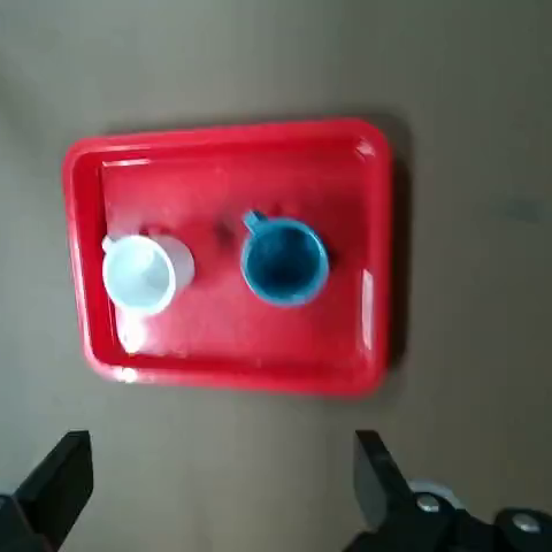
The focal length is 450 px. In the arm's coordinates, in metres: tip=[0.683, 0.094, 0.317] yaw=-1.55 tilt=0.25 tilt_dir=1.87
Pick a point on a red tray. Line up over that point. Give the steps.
Red tray: pixel (377, 266)
Spot straight below the gripper: (309, 289)
Offset right in the picture ≈ 0.058 m
Offset up in the picture ≈ 0.016 m
Picture right, in the arm's axes = (cos(yaw), sin(yaw)) = (cos(-1.55), sin(-1.55)) = (0.021, -1.000)
Picture up, in the arm's axes = (-sin(yaw), cos(yaw)) = (1.000, 0.021)
Move = offset right * picture right + offset up * picture up = 0.058 * (0.021, -1.000) + 0.016 * (1.000, 0.021) = (0.017, -0.058) m
New position = tip + move = (0.683, 0.094) + (0.017, -0.058) = (0.700, 0.036) m
Length of the move = sqrt(0.017^2 + (-0.058)^2) = 0.060 m
Already lined up (within 0.02 m)? 0.060 >= 0.02, so no
